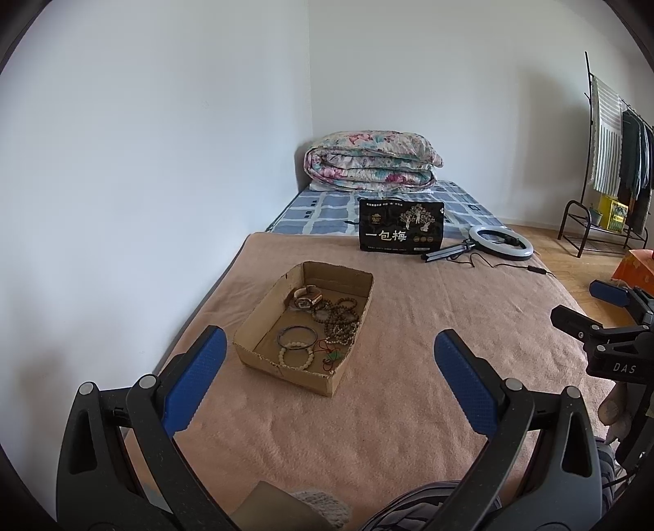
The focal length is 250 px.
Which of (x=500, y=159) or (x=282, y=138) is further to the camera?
(x=500, y=159)

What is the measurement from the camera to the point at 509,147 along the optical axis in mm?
1440

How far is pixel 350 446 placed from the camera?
0.852ft

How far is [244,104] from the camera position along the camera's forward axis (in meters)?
0.652

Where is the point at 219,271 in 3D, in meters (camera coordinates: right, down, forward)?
(-0.283, 0.037, 0.617)

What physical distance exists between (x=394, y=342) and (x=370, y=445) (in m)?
0.196

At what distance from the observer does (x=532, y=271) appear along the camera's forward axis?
57.0 cm

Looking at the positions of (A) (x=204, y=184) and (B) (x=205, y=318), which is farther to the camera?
(A) (x=204, y=184)

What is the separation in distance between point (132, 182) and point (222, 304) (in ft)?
1.047

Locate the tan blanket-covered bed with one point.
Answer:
[408, 326]

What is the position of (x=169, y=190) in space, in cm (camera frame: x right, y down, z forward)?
(-30.8, -13.1, 40.9)

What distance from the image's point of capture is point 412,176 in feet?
4.138

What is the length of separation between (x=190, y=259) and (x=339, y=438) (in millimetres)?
454

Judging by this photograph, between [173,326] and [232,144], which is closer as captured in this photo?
[173,326]

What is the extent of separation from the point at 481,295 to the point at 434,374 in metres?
0.268

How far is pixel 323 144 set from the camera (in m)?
1.197

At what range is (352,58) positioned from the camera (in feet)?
4.352

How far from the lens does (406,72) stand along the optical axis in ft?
4.367

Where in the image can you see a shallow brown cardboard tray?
(261, 354)
